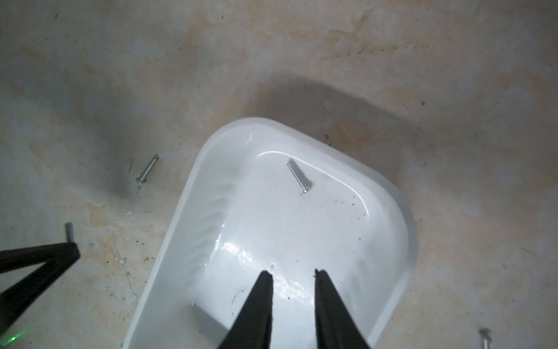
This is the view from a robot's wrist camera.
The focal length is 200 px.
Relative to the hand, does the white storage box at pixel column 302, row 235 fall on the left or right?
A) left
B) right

B) right

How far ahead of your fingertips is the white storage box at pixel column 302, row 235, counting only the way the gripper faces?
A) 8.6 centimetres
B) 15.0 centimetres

A) 8.6 centimetres

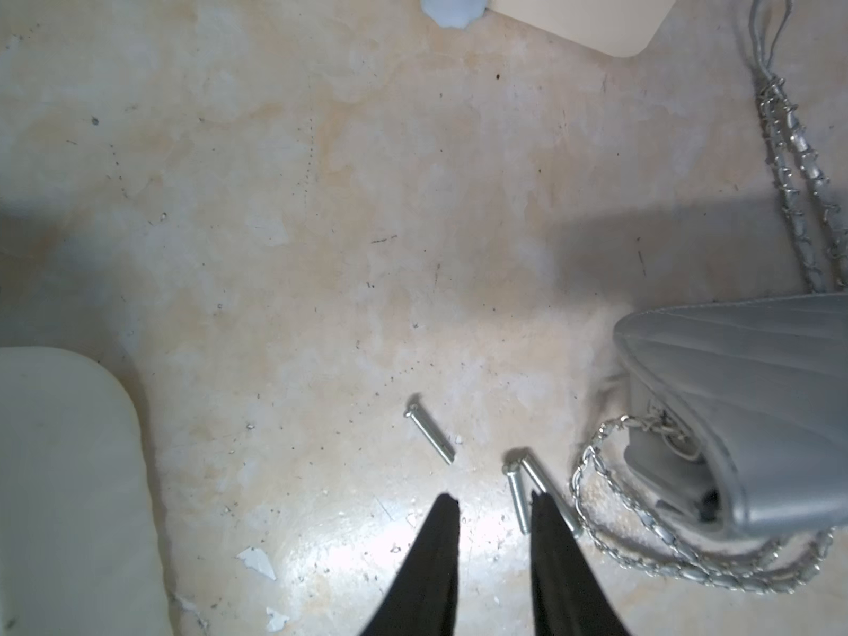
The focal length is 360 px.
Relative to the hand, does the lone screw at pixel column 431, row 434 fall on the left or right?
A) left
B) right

A) left

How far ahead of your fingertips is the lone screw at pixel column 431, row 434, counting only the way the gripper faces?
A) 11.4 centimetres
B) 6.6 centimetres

B) 6.6 centimetres

